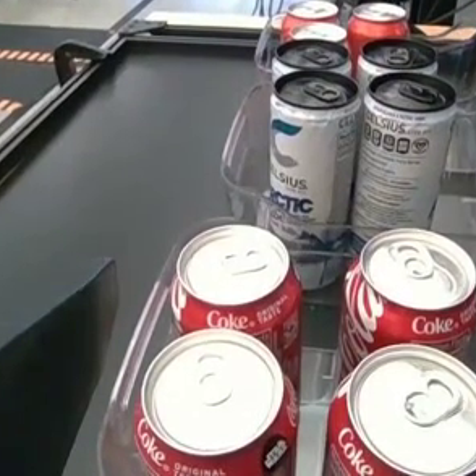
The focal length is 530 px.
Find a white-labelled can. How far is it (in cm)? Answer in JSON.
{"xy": [410, 97], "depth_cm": 31.8}
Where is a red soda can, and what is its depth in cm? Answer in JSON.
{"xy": [413, 416], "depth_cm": 18.8}
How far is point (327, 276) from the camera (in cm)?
38.5
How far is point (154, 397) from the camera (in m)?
0.195
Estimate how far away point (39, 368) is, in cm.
7.5
